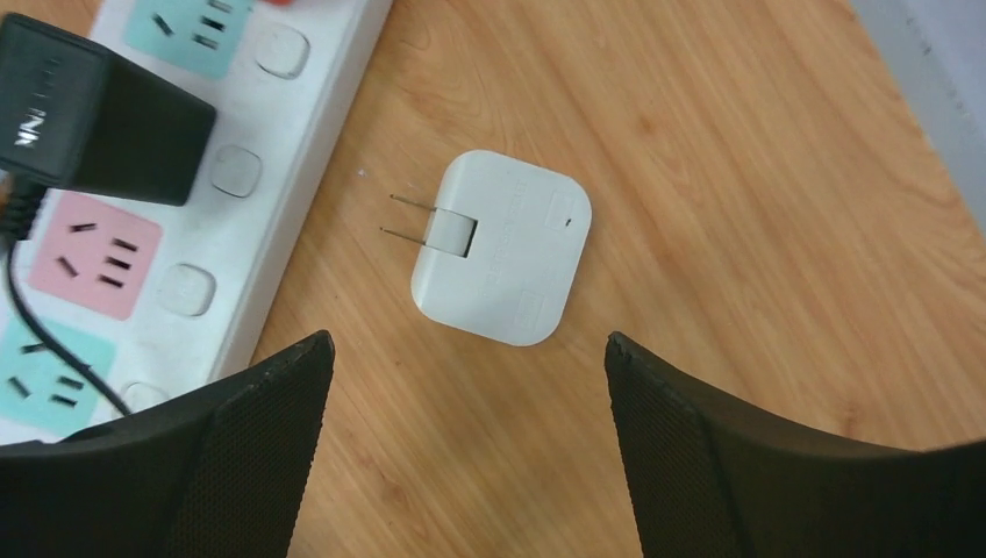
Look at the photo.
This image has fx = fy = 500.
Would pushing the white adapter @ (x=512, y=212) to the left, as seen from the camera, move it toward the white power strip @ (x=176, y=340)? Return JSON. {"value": "yes"}
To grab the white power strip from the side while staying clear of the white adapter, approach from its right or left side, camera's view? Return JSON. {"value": "left"}
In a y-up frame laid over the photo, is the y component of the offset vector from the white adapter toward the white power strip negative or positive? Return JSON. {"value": "negative"}
